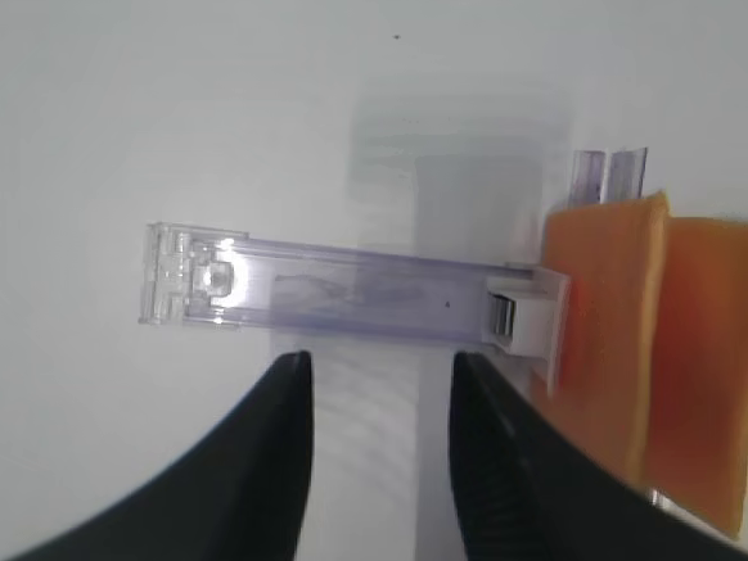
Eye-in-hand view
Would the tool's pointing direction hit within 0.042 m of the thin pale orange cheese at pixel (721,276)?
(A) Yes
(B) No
B
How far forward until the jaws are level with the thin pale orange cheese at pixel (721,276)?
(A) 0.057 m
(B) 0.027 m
A
